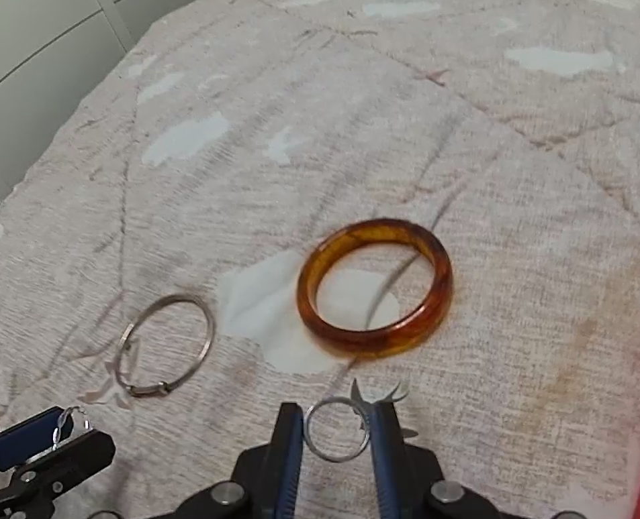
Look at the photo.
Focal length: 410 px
**What's the camera's distance to point (307,393)?
A: 30.4cm B: 16.7cm C: 9.2cm**
B: 16.7cm

**What's the camera's distance to point (126,214)?
A: 16.7cm B: 62.0cm C: 32.2cm D: 119.6cm**
C: 32.2cm

**What's the camera's distance to point (414,98)?
A: 30.4cm B: 15.3cm**
A: 30.4cm

**What's the camera's distance to point (214,388)?
A: 18.3cm B: 37.8cm**
A: 18.3cm

**What's the camera's distance to point (164,435)?
A: 17.6cm B: 4.9cm C: 9.3cm D: 33.2cm**
A: 17.6cm

**What's the camera's distance to point (468,118)?
A: 53.5cm B: 26.7cm**
B: 26.7cm

**I'd like the distance from the camera to point (477,430).
A: 50.2cm B: 25.8cm C: 13.3cm D: 97.7cm**
C: 13.3cm

